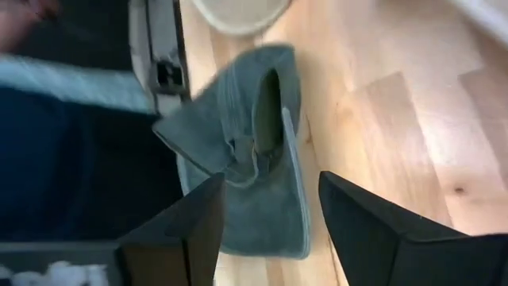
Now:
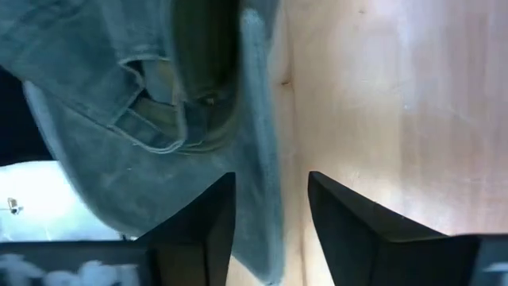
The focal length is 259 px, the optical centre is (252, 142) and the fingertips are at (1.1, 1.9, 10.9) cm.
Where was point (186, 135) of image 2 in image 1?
[257, 173]
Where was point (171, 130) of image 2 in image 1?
[249, 174]
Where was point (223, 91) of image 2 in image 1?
[277, 150]
